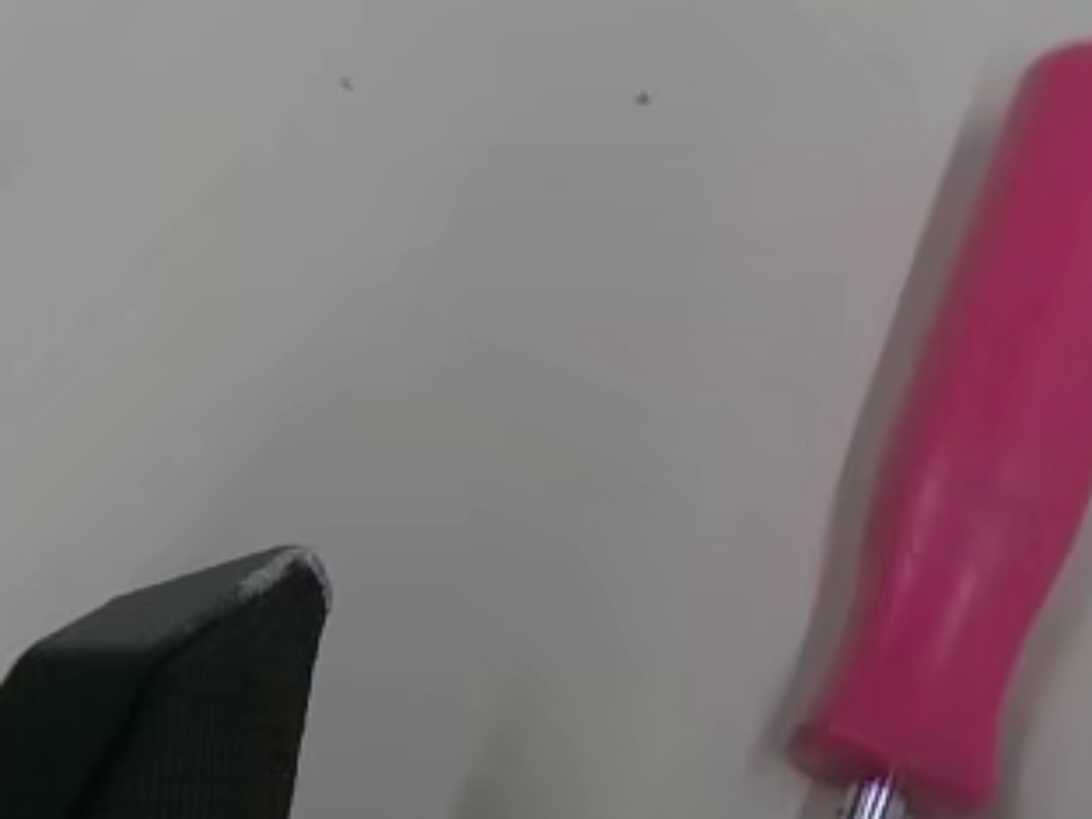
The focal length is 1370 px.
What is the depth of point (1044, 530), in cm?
13.8
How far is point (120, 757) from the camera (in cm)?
6.6
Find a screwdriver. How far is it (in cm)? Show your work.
Location: (995, 442)
Endpoints: (831, 670), (998, 722)
Size in the image = sqrt((998 - 831)^2 + (722 - 670)^2) = 175 px
Real size ≈ 1.7 cm
Distance = focal length * real size / size in the image = 1370 * 1.7 / 175 = 13.3 cm
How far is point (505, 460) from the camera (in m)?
0.145
